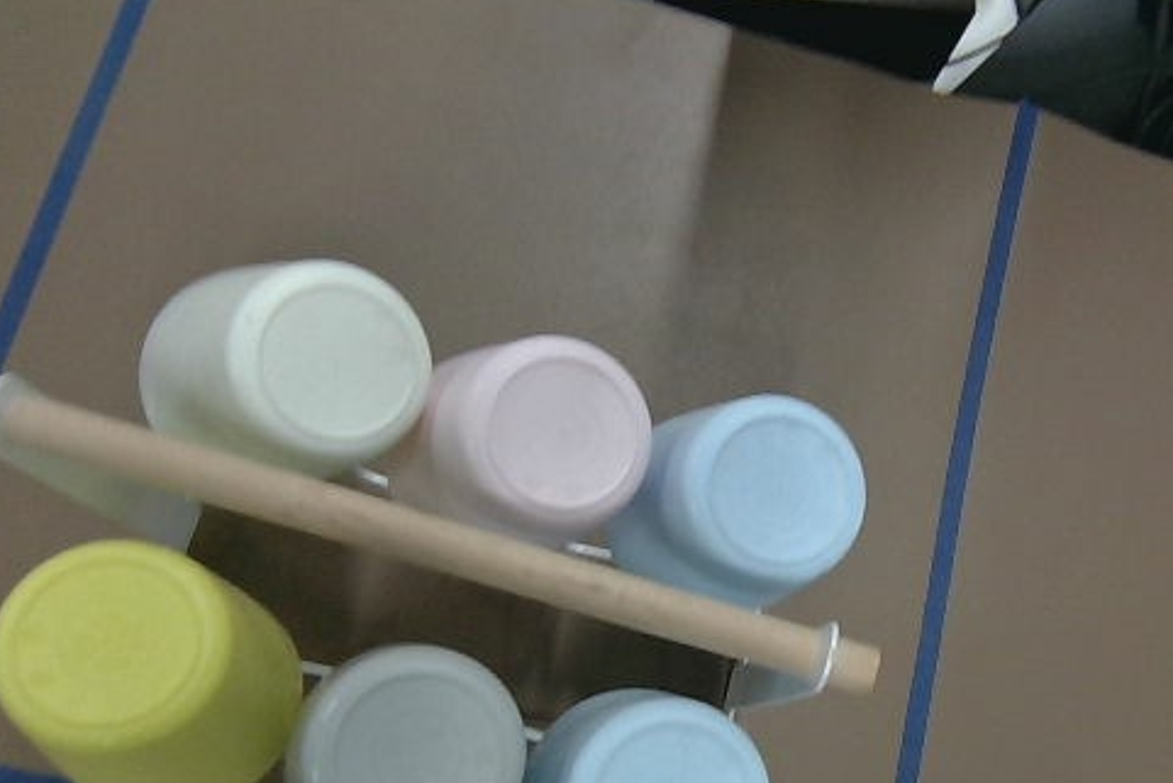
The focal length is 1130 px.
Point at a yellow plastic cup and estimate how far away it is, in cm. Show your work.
Location: (152, 681)
Edge pixels: (63, 773), (222, 582)
Size in the image = √((222 − 63)² + (773 − 582)²) = 249 px
Actual size ≈ 6.6 cm
Depth = focal length × actual size ÷ size in the image = 1130 × 6.6 ÷ 249 = 30.0 cm
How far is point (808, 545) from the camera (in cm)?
32.4
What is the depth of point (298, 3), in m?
0.496
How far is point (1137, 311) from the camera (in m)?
0.545
